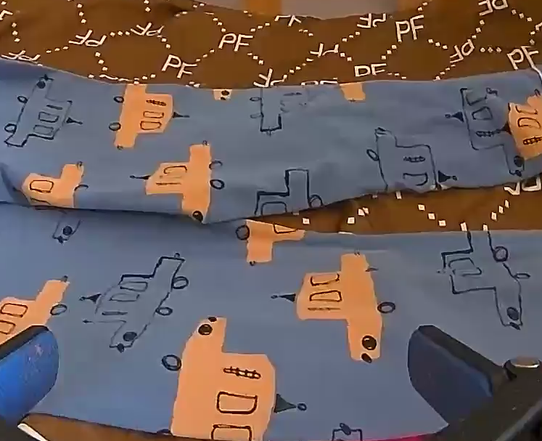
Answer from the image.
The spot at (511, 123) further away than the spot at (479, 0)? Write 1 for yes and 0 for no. 0
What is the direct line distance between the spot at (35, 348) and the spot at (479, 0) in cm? 55.2 centimeters
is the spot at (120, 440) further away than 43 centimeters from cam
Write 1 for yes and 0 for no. 0
